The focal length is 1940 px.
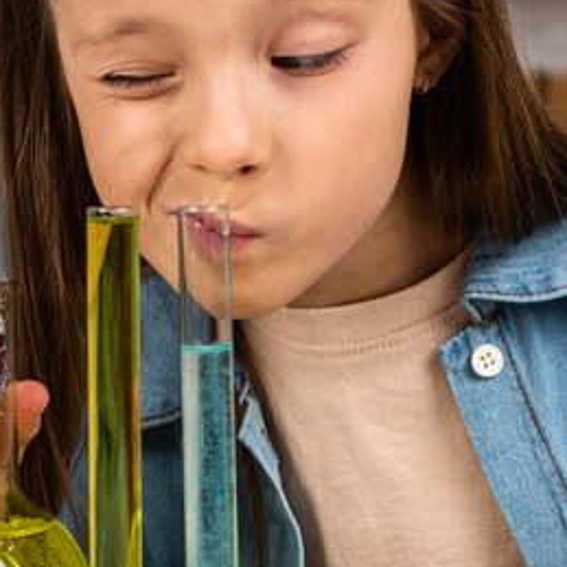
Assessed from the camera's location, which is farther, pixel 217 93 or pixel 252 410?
pixel 252 410

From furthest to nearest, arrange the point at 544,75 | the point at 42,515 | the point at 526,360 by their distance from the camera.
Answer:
the point at 544,75, the point at 526,360, the point at 42,515

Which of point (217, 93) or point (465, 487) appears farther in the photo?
point (465, 487)

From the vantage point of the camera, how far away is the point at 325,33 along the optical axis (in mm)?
922

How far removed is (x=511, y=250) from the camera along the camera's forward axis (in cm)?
112

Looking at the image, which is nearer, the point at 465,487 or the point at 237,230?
the point at 237,230

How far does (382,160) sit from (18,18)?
0.25 m

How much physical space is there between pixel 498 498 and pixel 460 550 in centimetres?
9

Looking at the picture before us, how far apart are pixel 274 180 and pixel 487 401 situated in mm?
240

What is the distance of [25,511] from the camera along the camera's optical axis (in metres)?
0.81

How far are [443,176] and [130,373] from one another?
42 cm

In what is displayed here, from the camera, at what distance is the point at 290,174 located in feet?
3.07

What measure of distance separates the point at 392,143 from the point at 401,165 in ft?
0.31

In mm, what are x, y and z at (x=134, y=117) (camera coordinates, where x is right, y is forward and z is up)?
(-72, 935, 80)

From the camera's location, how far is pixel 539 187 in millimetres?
1122

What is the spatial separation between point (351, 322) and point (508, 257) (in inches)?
4.9

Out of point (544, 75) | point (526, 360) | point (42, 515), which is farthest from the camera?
point (544, 75)

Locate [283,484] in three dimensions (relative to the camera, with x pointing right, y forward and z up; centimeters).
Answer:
(0, 119, -12)

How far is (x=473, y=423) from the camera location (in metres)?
1.11

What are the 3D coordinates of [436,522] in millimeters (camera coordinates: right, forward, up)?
(92, 1175, -144)

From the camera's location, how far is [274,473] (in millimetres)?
1119

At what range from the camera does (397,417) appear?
1194mm

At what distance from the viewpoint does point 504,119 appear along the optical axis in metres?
1.09
